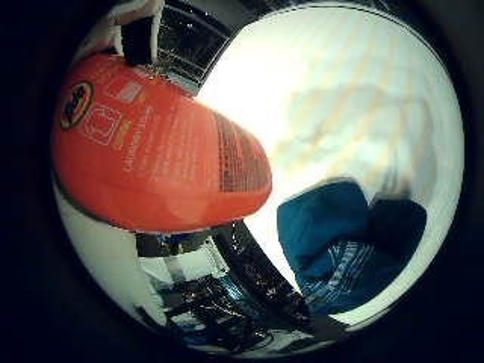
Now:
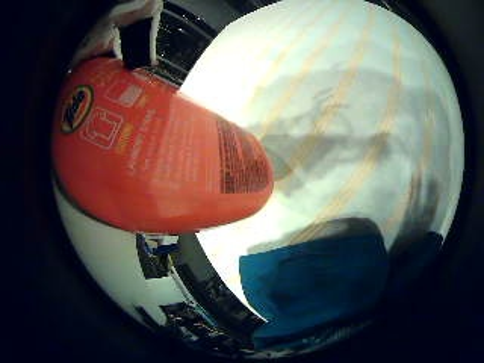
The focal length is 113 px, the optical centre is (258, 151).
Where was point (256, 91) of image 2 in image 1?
[286, 103]
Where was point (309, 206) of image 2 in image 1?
[320, 172]
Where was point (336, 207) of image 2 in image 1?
[334, 173]
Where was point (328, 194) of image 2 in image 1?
[330, 165]
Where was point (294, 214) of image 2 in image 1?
[312, 177]
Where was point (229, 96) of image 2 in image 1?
[264, 103]
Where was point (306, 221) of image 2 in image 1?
[318, 181]
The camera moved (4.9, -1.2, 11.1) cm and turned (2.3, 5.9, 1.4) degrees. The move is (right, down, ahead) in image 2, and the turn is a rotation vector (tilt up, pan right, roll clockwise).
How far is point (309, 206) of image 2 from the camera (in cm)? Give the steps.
Match in image 1: (320, 172)
Lens distortion: too large to triangulate
Depth ~ 11.1 cm
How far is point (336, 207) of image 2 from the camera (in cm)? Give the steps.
Match in image 1: (334, 173)
Lens distortion: too large to triangulate
Depth ~ 9.5 cm
